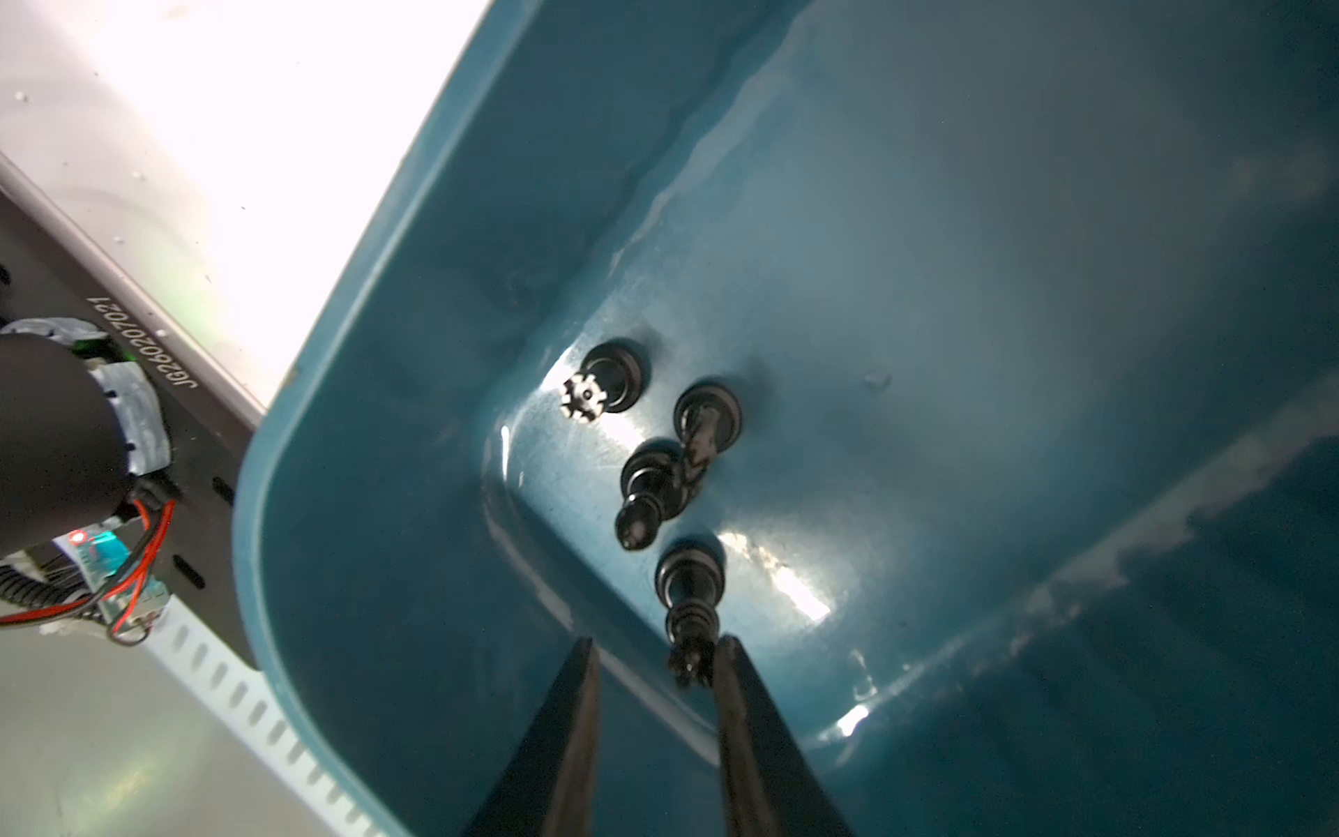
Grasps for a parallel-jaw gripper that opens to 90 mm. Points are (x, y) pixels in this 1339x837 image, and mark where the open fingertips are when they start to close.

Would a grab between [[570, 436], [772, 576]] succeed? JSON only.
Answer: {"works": false, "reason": "blocked"}

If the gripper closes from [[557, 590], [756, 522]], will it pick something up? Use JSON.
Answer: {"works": false, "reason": "slips"}

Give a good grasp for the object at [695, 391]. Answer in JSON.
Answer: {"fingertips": [[575, 505], [789, 420]]}

